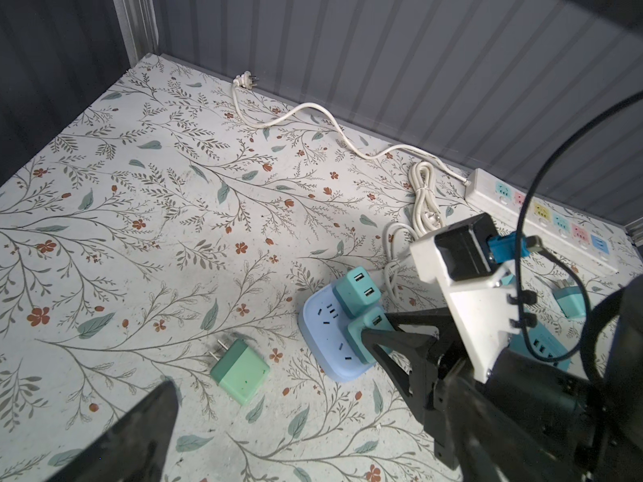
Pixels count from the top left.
- distance camera point (625,314)
I need it in centimeters.
- 12.0 centimeters
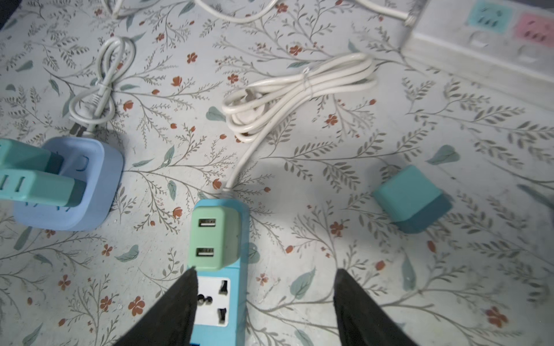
- distance camera point (335,162)
I need it in centimeters.
- 21.3 centimeters
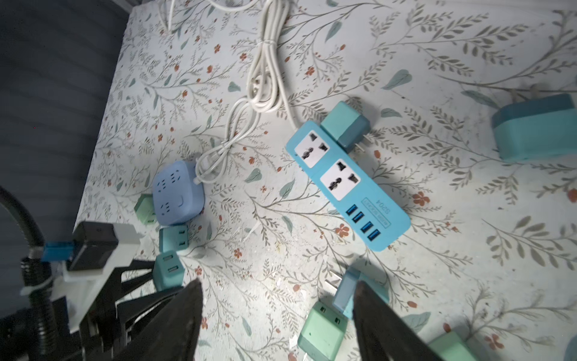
- distance camera point (383,158)
I need it in centimeters.
- 24.0 centimeters
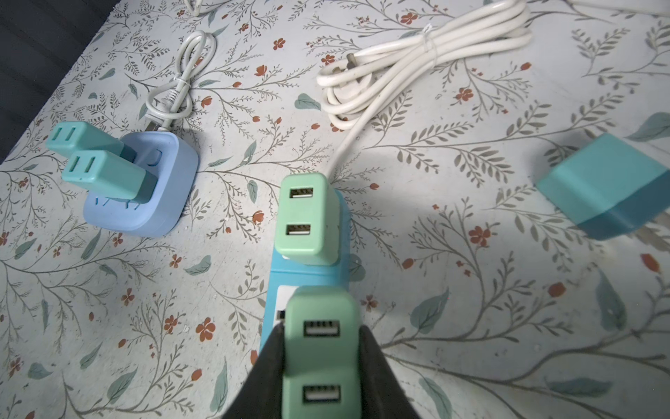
- distance camera point (367,195)
I need it in centimeters.
- 19.2 centimeters
